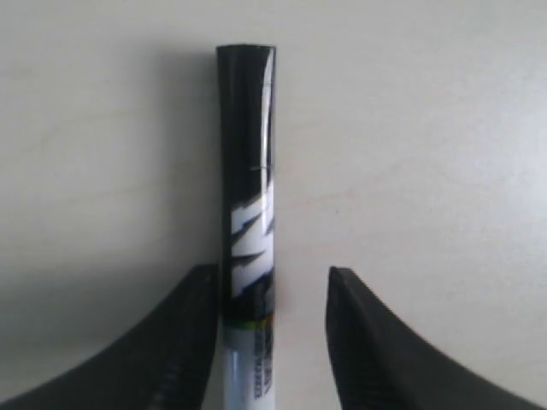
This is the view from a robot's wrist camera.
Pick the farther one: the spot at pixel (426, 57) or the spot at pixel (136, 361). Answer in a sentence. The spot at pixel (426, 57) is the farther one.
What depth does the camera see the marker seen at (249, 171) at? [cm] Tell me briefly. 10.5 centimetres from the camera.
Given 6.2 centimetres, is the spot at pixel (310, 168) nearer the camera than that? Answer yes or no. No
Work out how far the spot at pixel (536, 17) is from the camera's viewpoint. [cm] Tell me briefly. Roughly 13.6 centimetres from the viewpoint.
